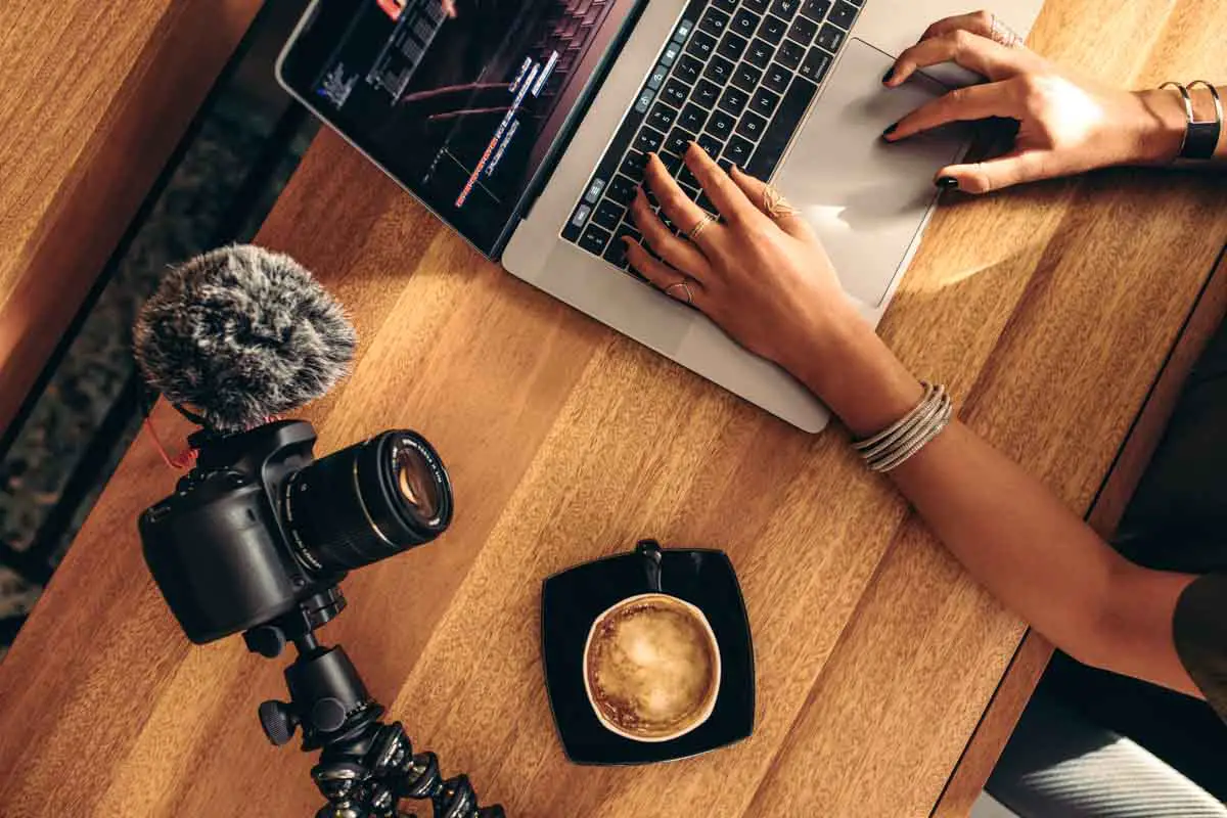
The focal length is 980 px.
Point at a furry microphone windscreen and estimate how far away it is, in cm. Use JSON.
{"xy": [243, 336], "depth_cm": 50.7}
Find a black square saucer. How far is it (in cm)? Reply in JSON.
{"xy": [620, 584], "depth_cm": 61.5}
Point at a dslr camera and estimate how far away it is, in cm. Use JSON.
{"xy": [286, 524], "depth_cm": 53.5}
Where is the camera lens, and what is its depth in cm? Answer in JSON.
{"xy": [368, 502], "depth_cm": 50.7}
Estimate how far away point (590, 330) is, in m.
0.64
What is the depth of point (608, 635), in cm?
59.4
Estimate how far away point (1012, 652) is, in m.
0.63
